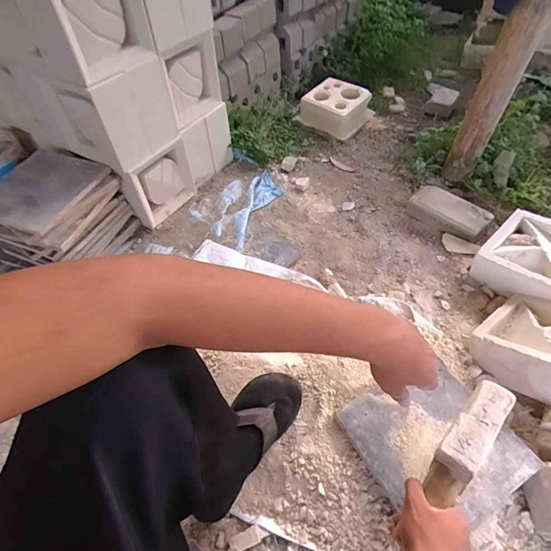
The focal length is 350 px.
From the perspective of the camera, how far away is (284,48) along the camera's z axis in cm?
139.7

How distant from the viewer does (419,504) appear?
16.81 inches

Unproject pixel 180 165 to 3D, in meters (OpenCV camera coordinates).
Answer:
(-0.287, -0.332, 1.057)

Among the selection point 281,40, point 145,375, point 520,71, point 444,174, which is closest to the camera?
point 145,375

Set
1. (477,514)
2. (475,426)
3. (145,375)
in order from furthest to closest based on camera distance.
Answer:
(477,514)
(475,426)
(145,375)

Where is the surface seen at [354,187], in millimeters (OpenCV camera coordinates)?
(265, -295, 1169)

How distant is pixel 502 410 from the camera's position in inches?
19.04

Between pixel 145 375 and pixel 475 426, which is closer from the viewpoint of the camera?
pixel 145 375

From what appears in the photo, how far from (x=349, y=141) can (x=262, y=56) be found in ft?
1.489

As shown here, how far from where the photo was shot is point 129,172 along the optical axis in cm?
88.1

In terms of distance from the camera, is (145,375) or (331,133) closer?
(145,375)

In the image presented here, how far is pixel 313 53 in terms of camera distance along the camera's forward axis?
1539 millimetres

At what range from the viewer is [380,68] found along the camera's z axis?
157.9 cm

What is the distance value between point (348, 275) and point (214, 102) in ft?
2.279

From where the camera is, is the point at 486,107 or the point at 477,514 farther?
the point at 486,107

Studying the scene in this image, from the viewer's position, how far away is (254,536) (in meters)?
0.584

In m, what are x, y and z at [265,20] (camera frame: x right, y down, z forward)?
(-0.036, -0.930, 1.271)

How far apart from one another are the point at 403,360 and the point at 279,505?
41.5 centimetres

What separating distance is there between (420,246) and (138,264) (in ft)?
2.927

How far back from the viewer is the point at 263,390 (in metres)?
0.637

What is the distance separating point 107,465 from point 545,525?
68.3 cm

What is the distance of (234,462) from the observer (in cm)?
53.0

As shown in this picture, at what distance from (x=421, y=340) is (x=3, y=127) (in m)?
1.240
